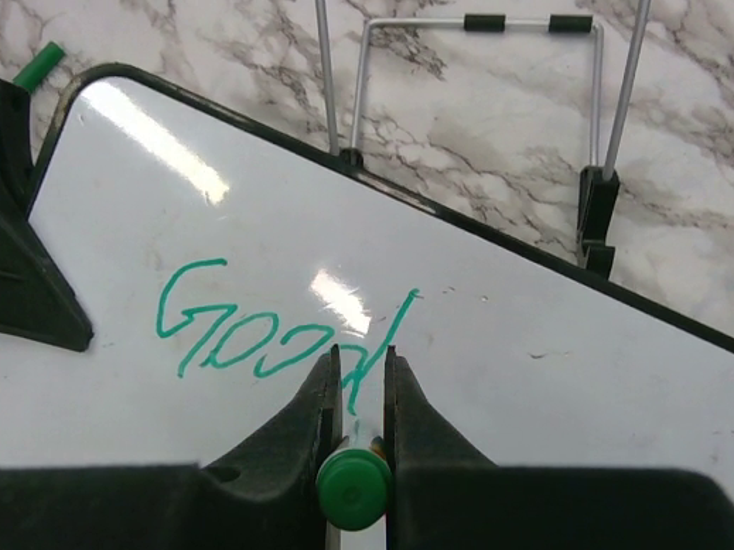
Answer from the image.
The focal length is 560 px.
What margin of depth does the point at (225, 21) have over the point at (497, 323)? Answer in a sentence.
From the viewpoint, the point at (225, 21) is farther than the point at (497, 323) by approximately 18.2 cm.
Is the distance from the camera to the point at (634, 214) greater than the distance to the point at (427, 314)? Write 1 for yes and 0 for no.
1
What's the depth of the point at (306, 249) in this frame? Answer in a sentence.
The point at (306, 249) sits 22.5 cm from the camera.
At what distance from the camera does the point at (26, 168) appear? Answer in a sentence.
The point at (26, 168) is at a depth of 25.5 cm.
how far away is the point at (50, 219) from the camera in this shot
Answer in a sentence.
The distance between the lens and the point at (50, 219) is 23.7 cm.
Compute the norm of the vector from the point at (26, 168) to the point at (497, 323). Answer in a sentence.
distance from the point at (26, 168) to the point at (497, 323) is roughly 21.8 cm
